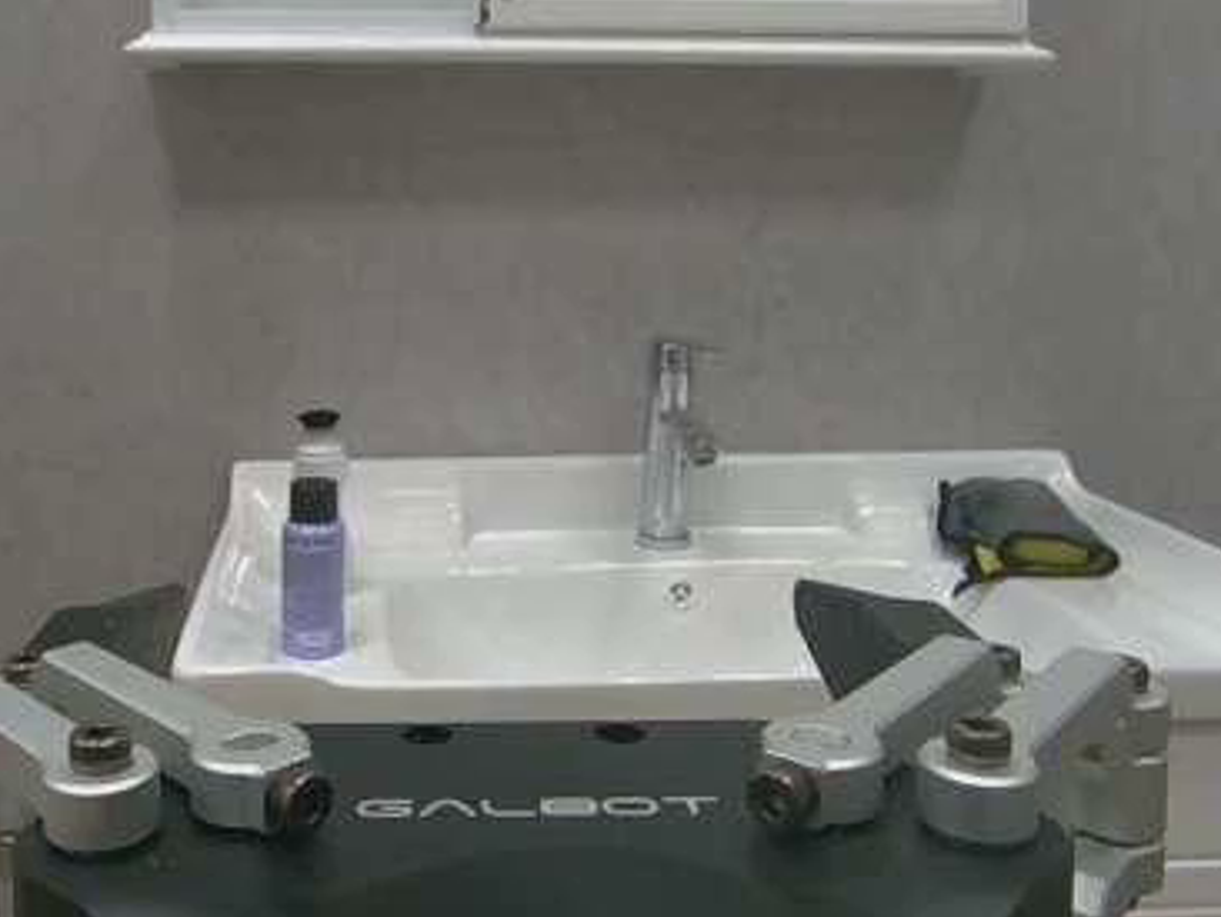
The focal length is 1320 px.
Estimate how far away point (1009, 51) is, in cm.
111.9
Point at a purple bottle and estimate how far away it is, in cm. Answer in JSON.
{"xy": [311, 541], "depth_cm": 89.2}
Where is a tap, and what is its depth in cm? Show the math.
Pixel: (675, 438)
Edges: (673, 547), (687, 340)
Span in the image = sqrt((687 - 673)^2 + (547 - 340)^2) = 207 px
Physical span: about 18.9 cm
Depth = focal length * physical span / span in the image = 1320 * 18.9 / 207 = 120.5 cm
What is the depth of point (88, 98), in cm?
118.5
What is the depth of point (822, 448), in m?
1.25
